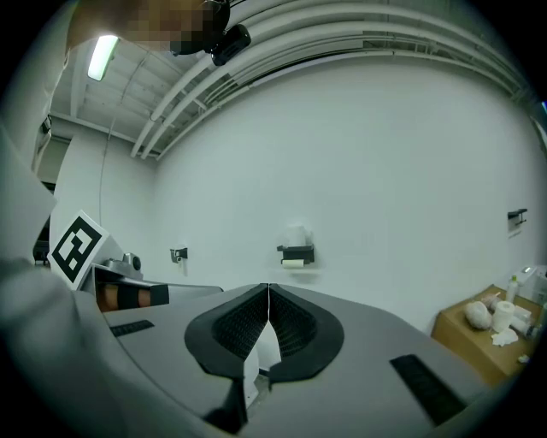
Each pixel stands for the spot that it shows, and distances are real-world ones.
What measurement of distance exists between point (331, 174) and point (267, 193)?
372mm

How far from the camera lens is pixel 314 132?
671mm

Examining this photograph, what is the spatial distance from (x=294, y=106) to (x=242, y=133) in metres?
0.449

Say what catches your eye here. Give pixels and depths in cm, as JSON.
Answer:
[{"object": "holder", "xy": [297, 254], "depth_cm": 64.8}]

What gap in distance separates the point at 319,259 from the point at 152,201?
245.1cm

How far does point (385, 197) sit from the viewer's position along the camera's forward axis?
0.495m

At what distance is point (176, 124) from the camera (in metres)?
1.463

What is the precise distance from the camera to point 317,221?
62.9cm

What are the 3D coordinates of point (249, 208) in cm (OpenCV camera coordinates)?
(-14.7, -6.5, 80.7)

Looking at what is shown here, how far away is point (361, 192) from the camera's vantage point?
55.0 cm

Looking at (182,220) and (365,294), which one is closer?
(365,294)

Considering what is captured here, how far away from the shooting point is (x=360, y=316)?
51mm

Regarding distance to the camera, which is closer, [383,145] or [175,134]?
[383,145]

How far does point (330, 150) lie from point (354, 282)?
2.288 feet

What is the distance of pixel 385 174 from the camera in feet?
1.633

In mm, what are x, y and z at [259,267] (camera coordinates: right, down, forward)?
(-77, 292, 741)

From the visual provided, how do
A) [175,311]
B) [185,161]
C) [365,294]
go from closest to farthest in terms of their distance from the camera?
1. [175,311]
2. [365,294]
3. [185,161]

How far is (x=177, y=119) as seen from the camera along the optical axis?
1368 millimetres
